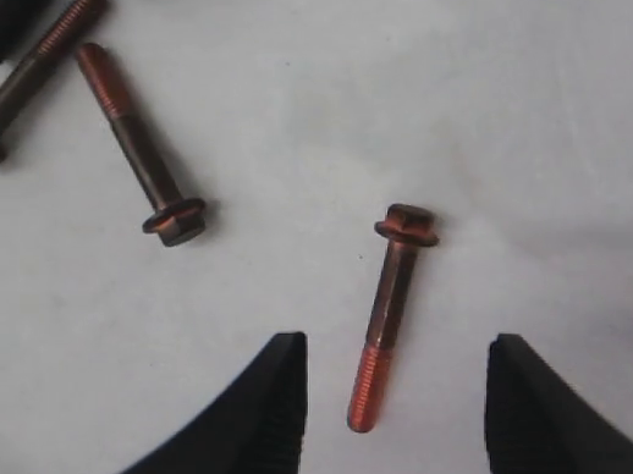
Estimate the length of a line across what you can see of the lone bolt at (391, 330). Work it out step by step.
Real size ≈ 6.6 cm
Endpoints: (380, 408), (410, 205)
Size in pixels = √((410 − 380)² + (408 − 205)²) = 205 px
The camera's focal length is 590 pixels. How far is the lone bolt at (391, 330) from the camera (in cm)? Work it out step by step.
Distance = focal length × real size ÷ size in pixels = 590 × 6.6 ÷ 205 = 19.0 cm
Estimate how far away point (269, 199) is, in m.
0.187
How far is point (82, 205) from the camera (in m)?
0.194
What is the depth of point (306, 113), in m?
0.185
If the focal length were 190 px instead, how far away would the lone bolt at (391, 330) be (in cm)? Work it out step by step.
Distance = focal length × real size ÷ size in pixels = 190 × 6.6 ÷ 205 = 6.1 cm
